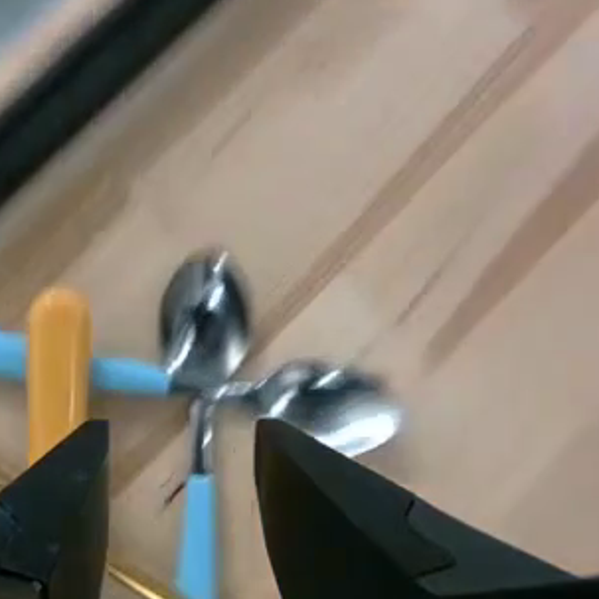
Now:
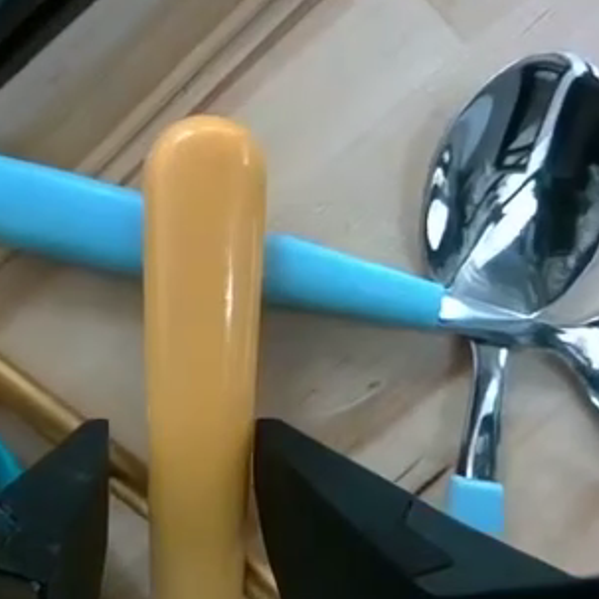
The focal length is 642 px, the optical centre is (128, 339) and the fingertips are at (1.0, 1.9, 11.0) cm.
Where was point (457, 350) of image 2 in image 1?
[191, 409]
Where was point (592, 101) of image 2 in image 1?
[233, 270]
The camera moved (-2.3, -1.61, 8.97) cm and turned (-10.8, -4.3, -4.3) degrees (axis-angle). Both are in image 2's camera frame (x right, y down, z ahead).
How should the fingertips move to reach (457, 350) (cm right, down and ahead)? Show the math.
In image 1: (191, 409)
Lens distortion: small
Corrected for the turn = (191, 409) rotated by (10.8, 4.3, 4.3) degrees = (239, 294)
Parallax in x = 239 − 457 = -218 px
Pixels from centre = 239 − 128 = 111 px
Depth = (focal length × move right − pixels from centre × move ahead) ÷ parallax = (642 × (-2.3) − 111 × 8.97) ÷ (-218) = (-1476.6 − 995.67) ÷ (-218) = -2472.27 ÷ (-218) = 11.3 cm
Right of the camera = (x − centre x) × depth ÷ focal length = (457 − 128) × 11.3 ÷ 642 = 5.8 cm
Down from the camera = (y − centre y) × depth ÷ focal length = (350 − 339) × 11.3 ÷ 642 = 0.2 cm
From the fingertips = (right, down, depth) − fingertips = (5.8, 0.2, 11.3) − (1.0, 1.9, 11.0) = (4.8, -1.7, 0.3) cm
Would the fingertips close on that exact spot? maybe
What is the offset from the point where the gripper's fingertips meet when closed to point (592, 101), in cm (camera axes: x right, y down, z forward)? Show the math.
In image 1: (233, 270)
Lens distortion: small
Corrected for the turn = (233, 270) rotated by (10.8, 4.3, 4.3) degrees = (298, 152)
Parallax in x = 298 − 592 = -294 px
Pixels from centre = 298 − 128 = 170 px
Depth = (focal length × move right − pixels from centre × move ahead) ÷ parallax = (642 × (-2.3) − 170 × 8.97) ÷ (-294) = (-1476.6 − 1524.9) ÷ (-294) = -3001.5 ÷ (-294) = 10.2 cm
Right of the camera = (x − centre x) × depth ÷ focal length = (592 − 128) × 10.2 ÷ 642 = 7.4 cm
Down from the camera = (y − centre y) × depth ÷ focal length = (101 − 339) × 10.2 ÷ 642 = -3.8 cm
From the fingertips = (right, down, depth) − fingertips = (7.4, -3.8, 10.2) − (1.0, 1.9, 11.0) = (6.4, -5.7, -0.8) cm
Would the fingertips close on that exact spot? no
